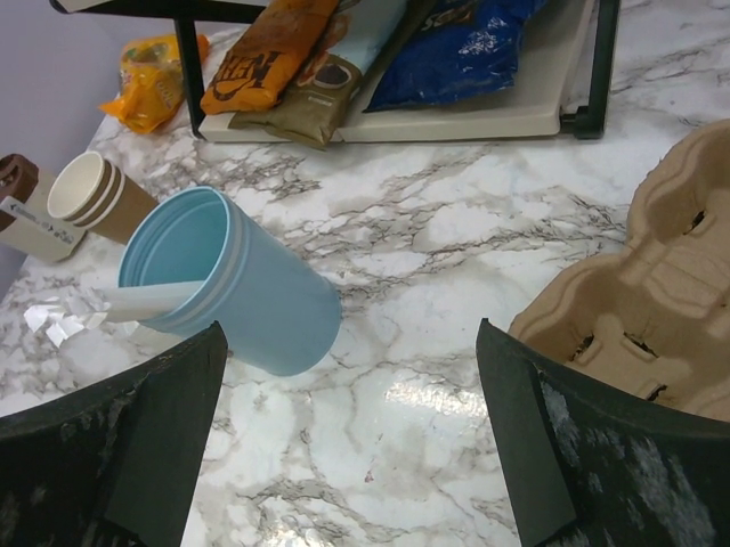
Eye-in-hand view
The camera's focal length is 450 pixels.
| closer: the spot at column 220, row 161 or the spot at column 3, row 128 | The spot at column 220, row 161. |
| range to the spot at column 0, row 244 | 71.8 cm. |
| sensor-to-spot at column 234, row 250 distance | 29.6 cm. |
| nearer the camera, the spot at column 359, row 90 or the spot at column 583, row 401 | The spot at column 583, row 401. |
| distance from camera to the spot at column 380, row 160 | 47.9 cm. |
| spatial distance the spot at column 380, row 160 to the spot at column 359, row 90 | 8.4 cm. |
